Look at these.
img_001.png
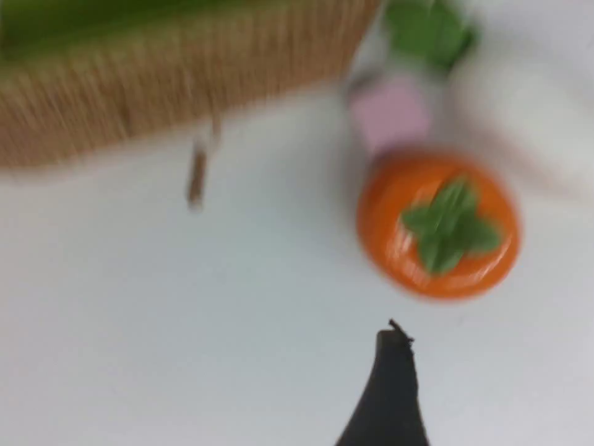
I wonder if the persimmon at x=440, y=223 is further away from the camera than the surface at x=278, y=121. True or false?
False
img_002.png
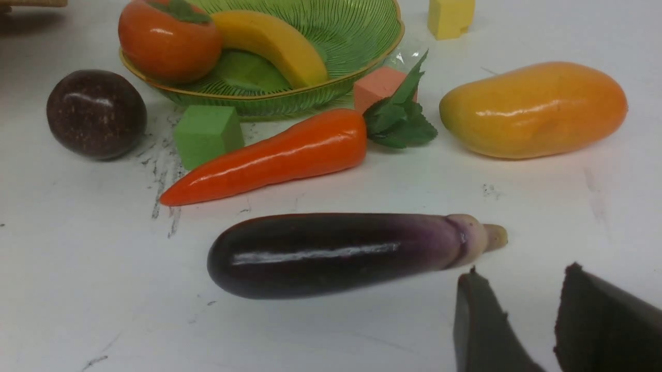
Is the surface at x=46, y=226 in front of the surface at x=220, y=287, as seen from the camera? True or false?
False
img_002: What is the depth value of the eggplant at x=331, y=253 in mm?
237 mm
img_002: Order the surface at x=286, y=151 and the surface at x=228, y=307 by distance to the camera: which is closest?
The surface at x=228, y=307
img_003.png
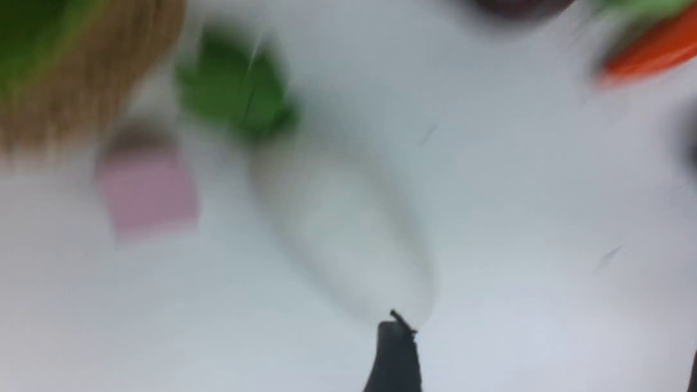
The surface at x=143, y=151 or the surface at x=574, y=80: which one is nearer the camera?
The surface at x=143, y=151
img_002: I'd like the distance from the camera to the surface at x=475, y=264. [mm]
270 mm
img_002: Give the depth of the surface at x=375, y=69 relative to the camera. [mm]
380 mm
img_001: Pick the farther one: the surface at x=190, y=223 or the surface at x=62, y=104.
The surface at x=190, y=223
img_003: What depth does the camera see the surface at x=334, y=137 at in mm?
311 mm
